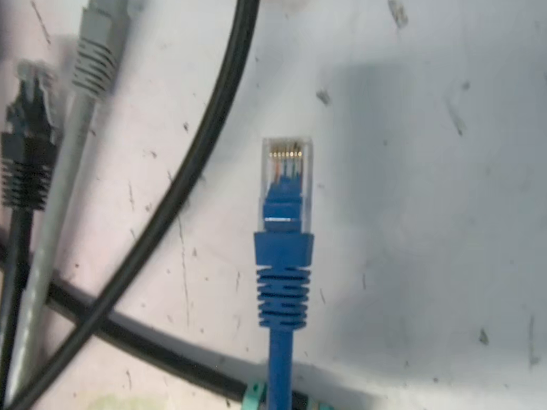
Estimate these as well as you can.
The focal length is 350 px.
From the viewpoint of this photo, the spot at <157, 294> is 4.9 inches away.
The spot at <95, 382> has a depth from the camera of 5.0 inches.
From the lens, the spot at <489, 297> is about 4.5 inches away.
The vector from the spot at <157, 294> to the spot at <286, 165> has a length of 2.8 inches.
Taking the spot at <286, 165> as the reference, the spot at <134, 92> is farther away by 1.6 inches.
